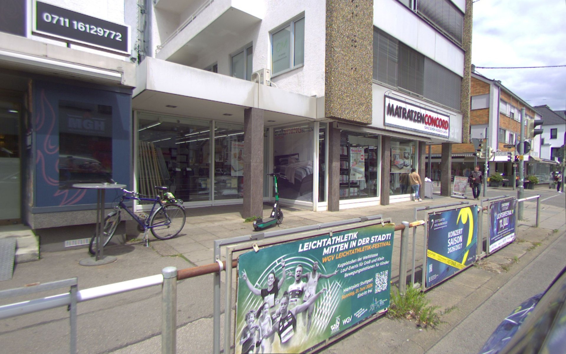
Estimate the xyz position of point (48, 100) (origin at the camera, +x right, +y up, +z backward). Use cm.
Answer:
(-359, 110, -456)

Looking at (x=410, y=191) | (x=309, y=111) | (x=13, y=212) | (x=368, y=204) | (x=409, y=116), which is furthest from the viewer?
(x=410, y=191)

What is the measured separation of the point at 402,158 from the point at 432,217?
4865mm

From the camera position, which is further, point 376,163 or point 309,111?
point 376,163

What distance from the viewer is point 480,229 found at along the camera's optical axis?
7378 mm

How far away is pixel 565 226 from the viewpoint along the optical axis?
825cm

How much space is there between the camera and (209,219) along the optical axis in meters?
7.61

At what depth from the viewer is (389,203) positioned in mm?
11887

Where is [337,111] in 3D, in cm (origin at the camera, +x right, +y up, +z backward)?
(176, 181, -885)

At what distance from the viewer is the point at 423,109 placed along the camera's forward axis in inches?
507

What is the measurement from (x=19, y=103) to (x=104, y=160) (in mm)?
1965

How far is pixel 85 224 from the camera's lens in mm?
4989

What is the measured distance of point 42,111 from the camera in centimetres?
451

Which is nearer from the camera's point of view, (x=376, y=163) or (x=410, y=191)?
(x=376, y=163)

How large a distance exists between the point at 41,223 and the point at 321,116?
281 inches

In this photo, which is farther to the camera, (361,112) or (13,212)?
(361,112)

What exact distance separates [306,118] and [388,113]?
3704 millimetres

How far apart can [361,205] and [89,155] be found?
29.2 ft

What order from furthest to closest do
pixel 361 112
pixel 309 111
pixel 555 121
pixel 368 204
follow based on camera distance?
pixel 555 121, pixel 368 204, pixel 361 112, pixel 309 111

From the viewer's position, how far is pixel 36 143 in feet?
14.6

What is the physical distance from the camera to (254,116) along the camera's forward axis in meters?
7.59

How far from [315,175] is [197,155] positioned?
917 centimetres

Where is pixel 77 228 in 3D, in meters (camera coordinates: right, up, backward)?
(-3.38, -0.88, -4.91)
